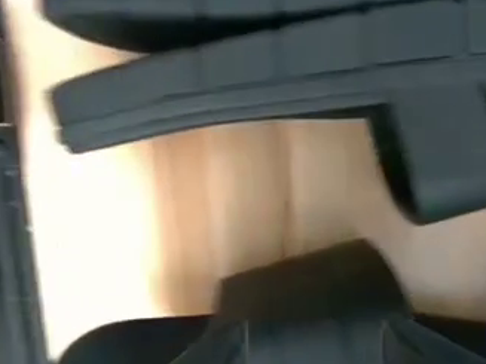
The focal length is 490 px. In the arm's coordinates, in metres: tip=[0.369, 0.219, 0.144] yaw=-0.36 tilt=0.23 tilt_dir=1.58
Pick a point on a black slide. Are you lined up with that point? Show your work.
Black slide: at (312, 357)
Going straight down, the gripper lands at: (324, 263)
Error right in the picture ≈ -0.003 m
Error up in the picture ≈ -0.025 m
Picture right, in the arm's axes = (cos(yaw), sin(yaw)) = (cos(-0.36), sin(-0.36)) = (0.936, -0.352)
Picture up, in the arm's axes = (-sin(yaw), cos(yaw)) = (0.352, 0.936)
Move = error right × picture right + error up × picture up = -0.003 × (0.936, -0.352) + (-0.025) × (0.352, 0.936) = (-0.012, -0.022) m
Goal = tip + move = (0.369, 0.219) + (-0.012, -0.022) = (0.357, 0.197) m
Distance to move = √((-0.012)² + (-0.022)²) = 0.025 m
Lined up (within 0.02 m)? 0.025 ≥ 0.02, so no
